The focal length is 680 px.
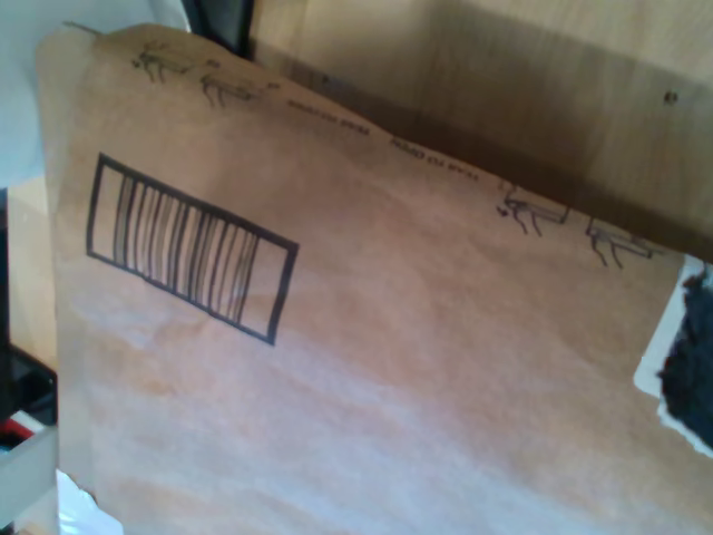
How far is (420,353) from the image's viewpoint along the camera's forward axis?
0.642 feet

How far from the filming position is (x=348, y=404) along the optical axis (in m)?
0.217

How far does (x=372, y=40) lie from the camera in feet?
0.897

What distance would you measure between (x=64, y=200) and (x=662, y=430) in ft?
0.653

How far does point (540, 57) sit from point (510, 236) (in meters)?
0.097

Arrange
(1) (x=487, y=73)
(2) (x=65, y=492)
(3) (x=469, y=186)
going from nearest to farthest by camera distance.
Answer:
(3) (x=469, y=186), (1) (x=487, y=73), (2) (x=65, y=492)

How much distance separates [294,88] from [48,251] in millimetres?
266

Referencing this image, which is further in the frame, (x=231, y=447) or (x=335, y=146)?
(x=231, y=447)

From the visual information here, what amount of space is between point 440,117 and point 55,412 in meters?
0.350

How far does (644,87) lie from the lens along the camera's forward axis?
0.234 meters

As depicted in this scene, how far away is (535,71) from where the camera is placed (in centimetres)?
24.8

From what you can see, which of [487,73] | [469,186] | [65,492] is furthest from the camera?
[65,492]

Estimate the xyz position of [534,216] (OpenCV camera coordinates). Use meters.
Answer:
(0.048, -0.015, 0.180)

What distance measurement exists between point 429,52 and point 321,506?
7.03 inches

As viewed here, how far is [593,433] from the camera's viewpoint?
0.181 m

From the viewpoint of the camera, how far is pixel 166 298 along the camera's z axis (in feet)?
0.760

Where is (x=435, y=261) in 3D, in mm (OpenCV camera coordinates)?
(22, -3, 187)

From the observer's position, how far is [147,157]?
0.708 feet

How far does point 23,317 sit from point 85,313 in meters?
0.216

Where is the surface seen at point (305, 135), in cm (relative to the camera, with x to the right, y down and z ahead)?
(-1.4, -4.0, 19.7)

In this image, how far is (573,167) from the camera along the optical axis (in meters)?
0.254

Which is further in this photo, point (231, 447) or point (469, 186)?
point (231, 447)
